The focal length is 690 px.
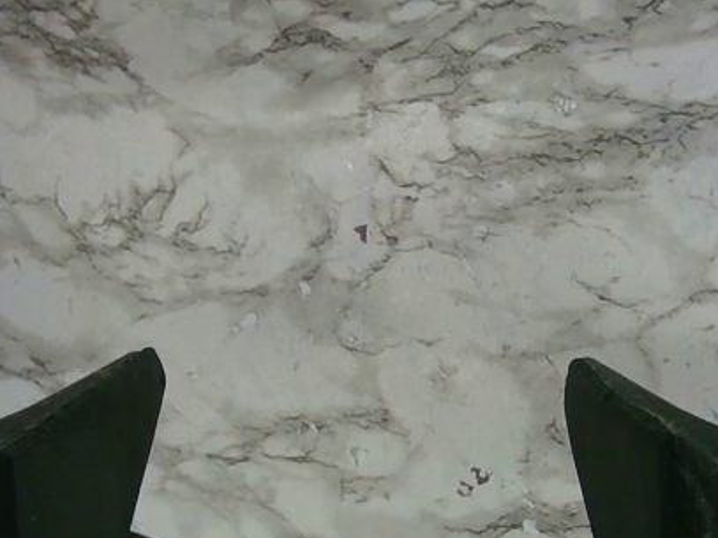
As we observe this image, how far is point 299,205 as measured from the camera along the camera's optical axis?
37.0 centimetres

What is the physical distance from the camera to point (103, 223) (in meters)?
0.431

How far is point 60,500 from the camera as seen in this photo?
107 mm

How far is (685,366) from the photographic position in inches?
11.64

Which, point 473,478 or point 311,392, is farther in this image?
point 311,392

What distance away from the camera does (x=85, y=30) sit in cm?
41.9

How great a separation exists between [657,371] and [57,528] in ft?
0.869

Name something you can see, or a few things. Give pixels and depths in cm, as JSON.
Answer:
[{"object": "marble table", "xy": [399, 210], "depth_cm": 34.5}]

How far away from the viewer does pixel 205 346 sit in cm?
40.7

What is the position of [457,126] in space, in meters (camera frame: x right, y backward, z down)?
(0.047, -0.328, -0.068)

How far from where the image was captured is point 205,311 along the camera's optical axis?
0.404 metres

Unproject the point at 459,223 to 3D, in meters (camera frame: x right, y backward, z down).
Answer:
(0.049, -0.333, -0.022)

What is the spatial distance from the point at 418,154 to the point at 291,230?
82 mm

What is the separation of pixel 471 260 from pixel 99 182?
23.8cm

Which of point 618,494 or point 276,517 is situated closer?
point 618,494

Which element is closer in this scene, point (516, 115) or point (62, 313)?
point (516, 115)

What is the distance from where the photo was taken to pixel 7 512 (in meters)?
0.093

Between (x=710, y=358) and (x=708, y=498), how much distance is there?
23.9 cm
